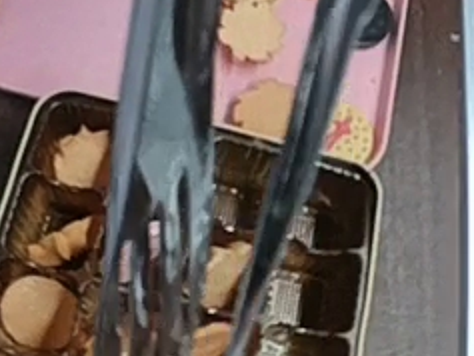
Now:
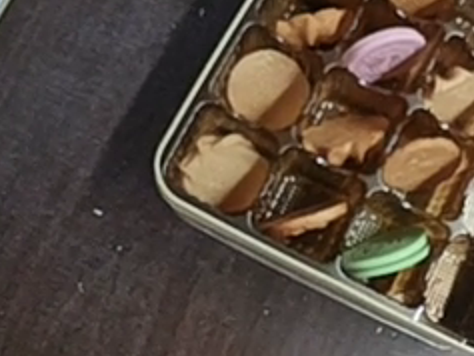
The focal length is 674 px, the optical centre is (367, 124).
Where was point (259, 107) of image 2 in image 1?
[37, 330]
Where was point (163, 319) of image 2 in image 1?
out of view
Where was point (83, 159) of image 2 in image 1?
out of view
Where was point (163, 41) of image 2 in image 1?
out of view
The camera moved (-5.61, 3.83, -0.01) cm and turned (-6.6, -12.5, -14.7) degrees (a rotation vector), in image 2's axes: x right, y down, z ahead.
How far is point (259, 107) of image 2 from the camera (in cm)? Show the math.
Same point in image 1: (37, 330)
Lens distortion: too large to triangulate
Depth ≈ 31.8 cm
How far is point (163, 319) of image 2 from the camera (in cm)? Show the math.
Same point in image 1: out of view, so can't triangulate
Depth ≈ 31.6 cm
